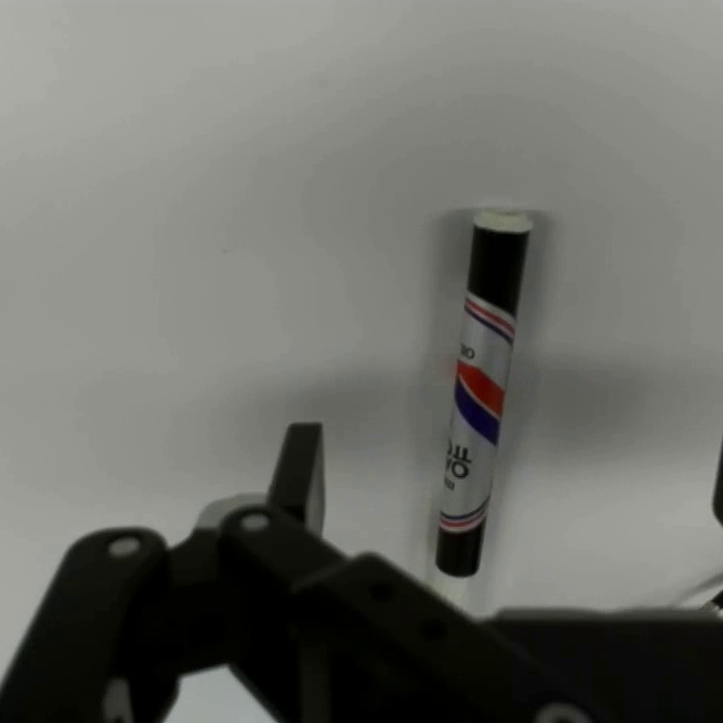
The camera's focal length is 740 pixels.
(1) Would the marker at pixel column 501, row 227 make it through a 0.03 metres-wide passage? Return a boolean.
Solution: True
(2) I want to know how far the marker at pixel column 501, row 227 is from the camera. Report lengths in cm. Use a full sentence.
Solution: The marker at pixel column 501, row 227 lies at roughly 20.0 centimetres from the camera.
